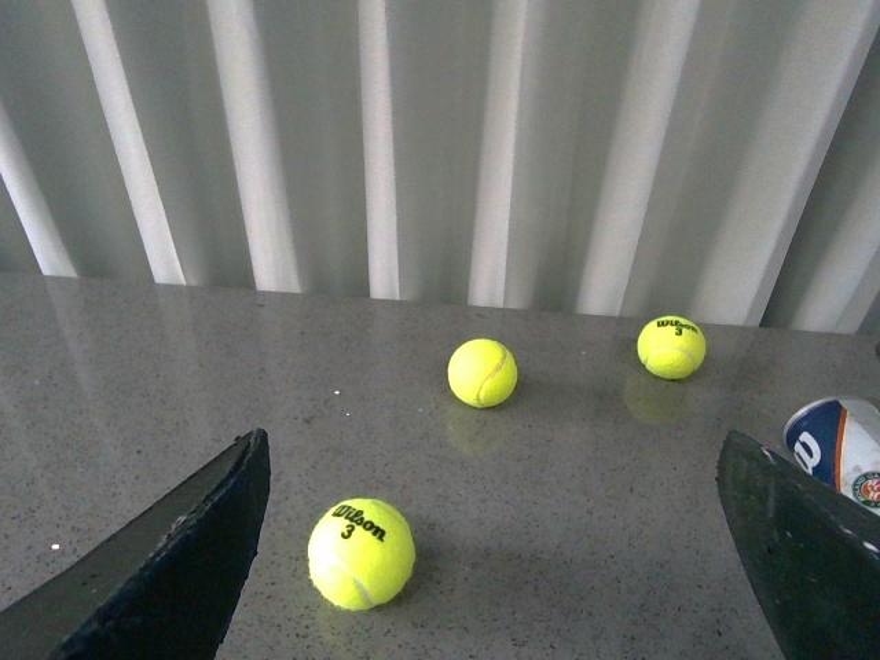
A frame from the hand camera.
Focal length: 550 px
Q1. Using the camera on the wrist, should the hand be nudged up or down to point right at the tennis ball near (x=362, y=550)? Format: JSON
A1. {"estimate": "down"}

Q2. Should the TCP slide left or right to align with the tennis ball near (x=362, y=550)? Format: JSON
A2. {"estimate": "left"}

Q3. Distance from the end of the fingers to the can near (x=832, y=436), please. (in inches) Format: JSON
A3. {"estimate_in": 17.1}

